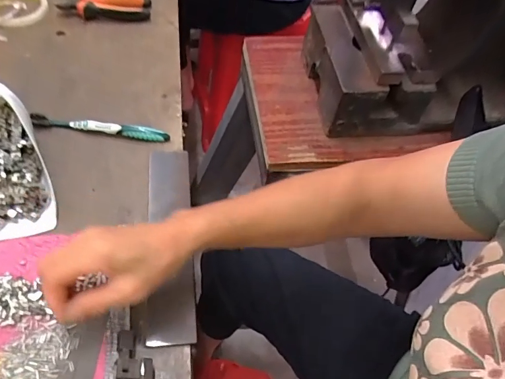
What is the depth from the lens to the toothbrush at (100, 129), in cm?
51.1
